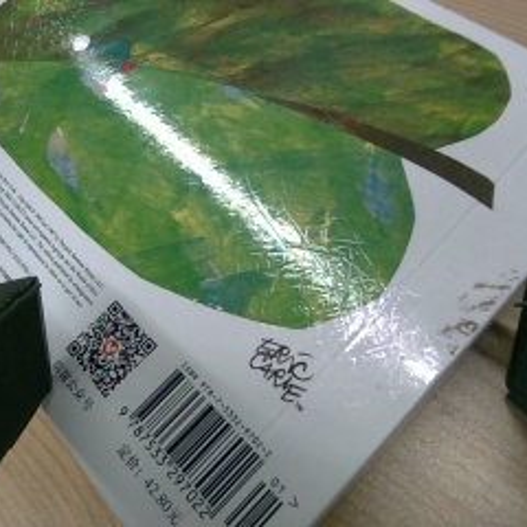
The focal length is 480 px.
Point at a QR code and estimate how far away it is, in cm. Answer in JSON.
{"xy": [108, 350], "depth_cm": 8.7}
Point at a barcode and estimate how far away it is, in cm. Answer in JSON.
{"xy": [218, 462], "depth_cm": 7.5}
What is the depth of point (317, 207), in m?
0.09
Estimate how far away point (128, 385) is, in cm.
8.3
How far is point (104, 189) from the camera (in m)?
0.10
